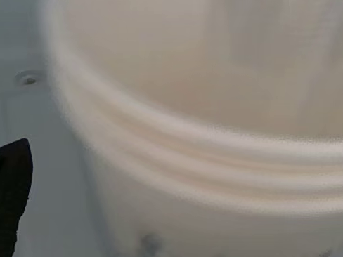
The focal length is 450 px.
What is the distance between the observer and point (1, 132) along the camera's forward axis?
216 mm

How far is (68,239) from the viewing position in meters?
0.177

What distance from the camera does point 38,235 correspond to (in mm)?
178

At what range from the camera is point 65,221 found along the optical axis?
184mm

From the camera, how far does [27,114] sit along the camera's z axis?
224mm
